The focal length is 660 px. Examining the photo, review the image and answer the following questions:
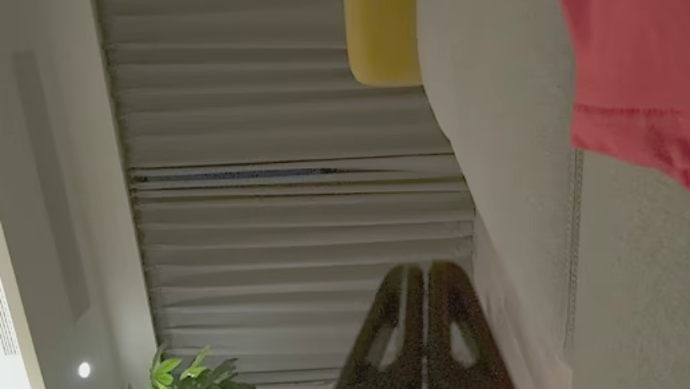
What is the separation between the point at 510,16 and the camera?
26.40 inches

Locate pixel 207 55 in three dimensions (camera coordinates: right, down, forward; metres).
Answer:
(-0.742, -0.757, 3.752)

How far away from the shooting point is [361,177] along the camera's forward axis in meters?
3.884

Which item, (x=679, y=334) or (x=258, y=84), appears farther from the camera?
(x=258, y=84)

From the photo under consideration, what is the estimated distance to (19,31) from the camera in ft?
11.390

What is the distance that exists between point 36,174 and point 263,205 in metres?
1.185

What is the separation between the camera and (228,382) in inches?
137.55

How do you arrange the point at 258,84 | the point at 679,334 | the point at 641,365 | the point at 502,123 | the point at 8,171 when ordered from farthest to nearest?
the point at 258,84, the point at 8,171, the point at 502,123, the point at 641,365, the point at 679,334

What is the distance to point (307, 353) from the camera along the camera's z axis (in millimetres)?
4261

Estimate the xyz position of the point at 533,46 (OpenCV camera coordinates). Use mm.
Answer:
(174, -137, 601)

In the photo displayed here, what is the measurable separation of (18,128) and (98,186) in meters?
0.607

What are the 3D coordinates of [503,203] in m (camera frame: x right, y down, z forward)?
(0.182, 0.011, 0.740)

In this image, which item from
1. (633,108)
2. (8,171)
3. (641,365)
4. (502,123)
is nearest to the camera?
(633,108)

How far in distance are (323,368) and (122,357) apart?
4.111 feet

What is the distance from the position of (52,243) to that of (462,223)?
2.263m

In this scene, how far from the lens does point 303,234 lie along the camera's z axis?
402.5 centimetres

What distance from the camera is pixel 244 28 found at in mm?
3689

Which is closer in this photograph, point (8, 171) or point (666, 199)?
point (666, 199)

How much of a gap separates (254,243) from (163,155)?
2.386 feet

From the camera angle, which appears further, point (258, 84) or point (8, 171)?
point (258, 84)

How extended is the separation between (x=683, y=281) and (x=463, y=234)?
147.87 inches

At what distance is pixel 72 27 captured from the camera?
3676mm

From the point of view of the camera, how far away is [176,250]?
4119 mm
